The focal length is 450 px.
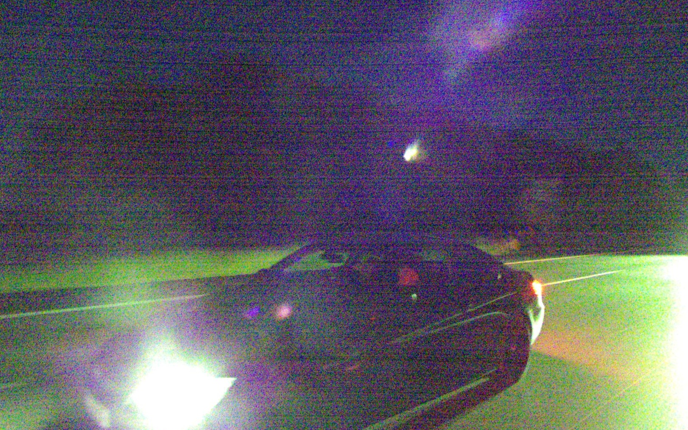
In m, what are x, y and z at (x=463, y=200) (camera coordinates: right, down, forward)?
(9.08, -1.05, 35.26)

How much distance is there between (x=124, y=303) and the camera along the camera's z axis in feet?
27.7

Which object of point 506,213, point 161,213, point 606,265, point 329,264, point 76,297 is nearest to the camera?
point 329,264

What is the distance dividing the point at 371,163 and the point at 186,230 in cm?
1241

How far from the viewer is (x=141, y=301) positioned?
8.72 metres

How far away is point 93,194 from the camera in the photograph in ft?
66.9

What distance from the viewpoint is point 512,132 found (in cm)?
4624

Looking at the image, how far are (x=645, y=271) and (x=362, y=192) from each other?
17.8 meters

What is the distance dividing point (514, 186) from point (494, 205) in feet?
13.9

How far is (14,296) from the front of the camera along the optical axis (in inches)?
360

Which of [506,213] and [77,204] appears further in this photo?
[506,213]

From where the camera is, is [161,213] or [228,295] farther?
[161,213]

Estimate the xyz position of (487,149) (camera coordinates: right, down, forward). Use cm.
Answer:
(1491, -660, 4801)

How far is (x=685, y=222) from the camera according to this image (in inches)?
2851

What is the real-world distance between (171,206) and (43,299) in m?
14.0

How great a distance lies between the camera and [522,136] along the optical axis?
4535cm

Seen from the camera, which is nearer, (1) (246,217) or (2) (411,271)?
(2) (411,271)

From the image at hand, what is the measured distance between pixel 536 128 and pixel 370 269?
1793 inches

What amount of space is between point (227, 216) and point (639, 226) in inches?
3149

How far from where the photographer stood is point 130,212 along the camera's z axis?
22226 mm

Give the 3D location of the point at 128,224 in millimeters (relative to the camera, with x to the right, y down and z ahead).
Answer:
(-10601, 435, 21750)

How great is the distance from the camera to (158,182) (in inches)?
906

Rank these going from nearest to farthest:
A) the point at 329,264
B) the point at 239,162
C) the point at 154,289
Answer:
the point at 329,264, the point at 154,289, the point at 239,162
